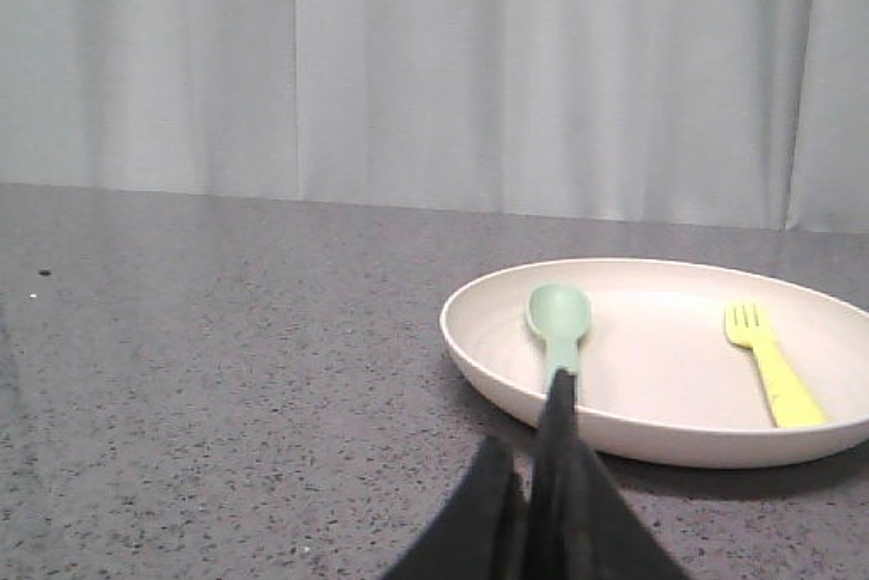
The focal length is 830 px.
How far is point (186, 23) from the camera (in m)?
0.709
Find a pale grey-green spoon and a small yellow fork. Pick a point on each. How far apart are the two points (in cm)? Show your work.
Pale grey-green spoon: at (559, 326), depth ≈ 44.2 cm
Small yellow fork: at (772, 372), depth ≈ 40.6 cm
Offset in the image plane ≈ 10.5 cm
Depth offset = 44.2 - 40.6 = 3.6 cm
Distance = √(offset in the image plane² + depth offset²) = √(10.5² + 3.6²) = 11.1 cm
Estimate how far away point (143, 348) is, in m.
0.424
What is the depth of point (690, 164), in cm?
75.6
